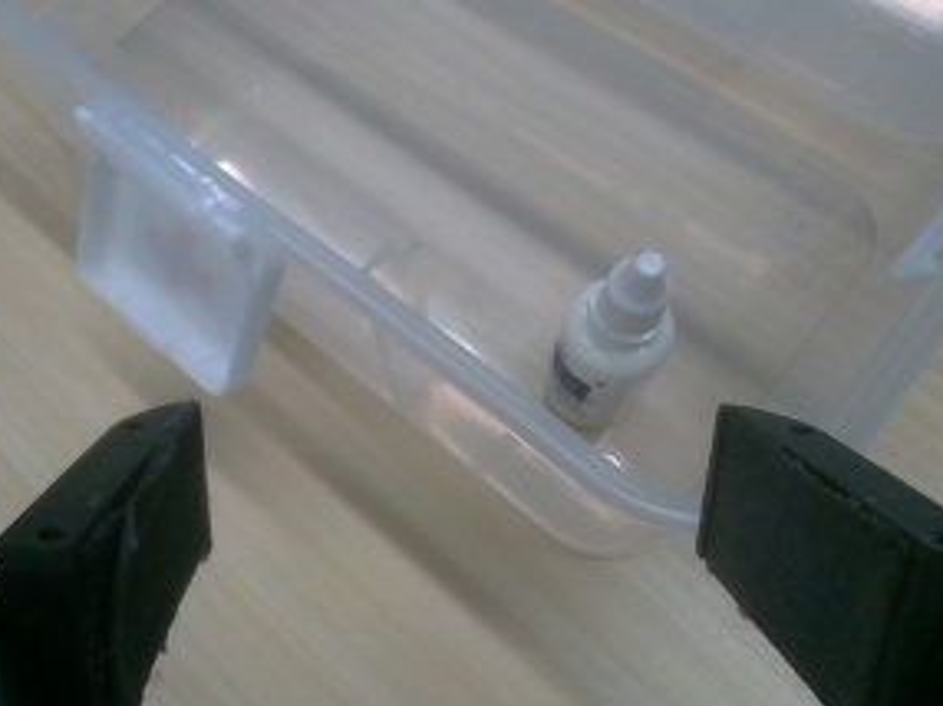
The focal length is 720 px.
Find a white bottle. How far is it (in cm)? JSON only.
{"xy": [614, 341], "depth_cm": 18.7}
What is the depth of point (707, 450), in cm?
23.7
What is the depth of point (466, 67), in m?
0.298
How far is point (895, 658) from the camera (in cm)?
6.8
